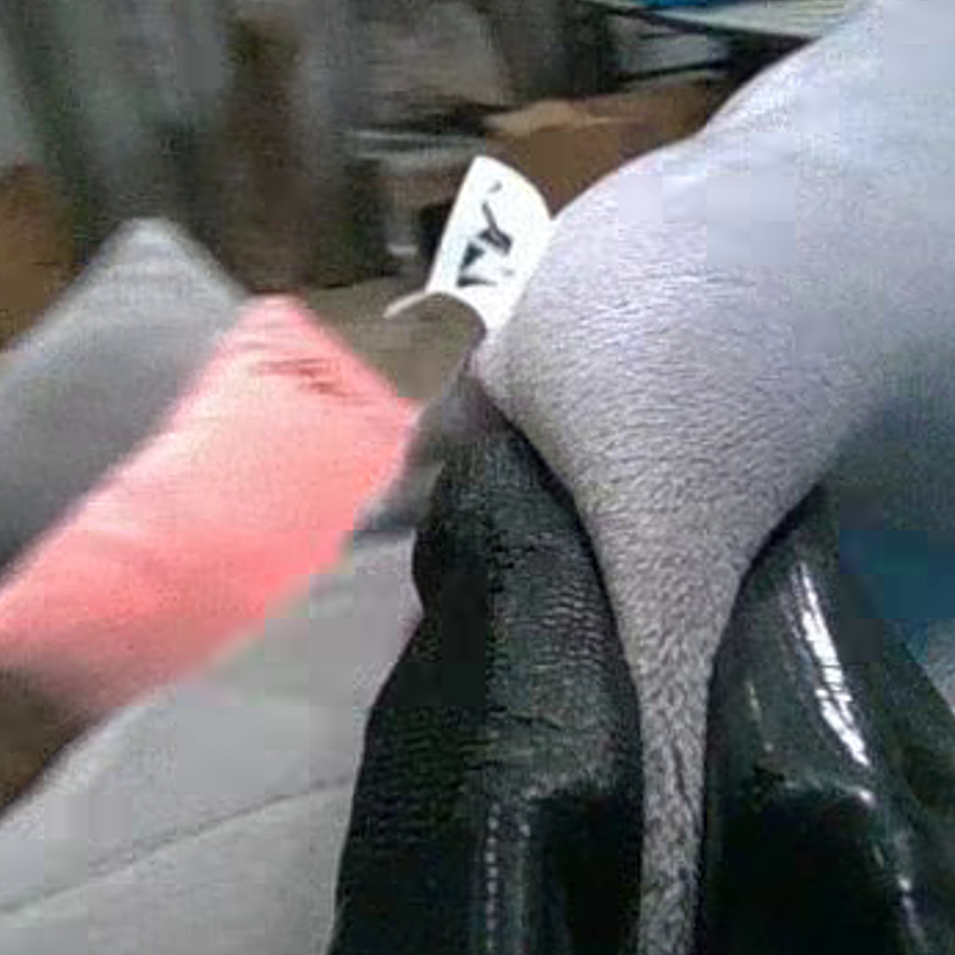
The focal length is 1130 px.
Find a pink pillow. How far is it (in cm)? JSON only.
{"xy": [233, 506], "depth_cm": 56.9}
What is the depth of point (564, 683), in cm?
6.1
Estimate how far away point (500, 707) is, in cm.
6.0
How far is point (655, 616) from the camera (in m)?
0.064
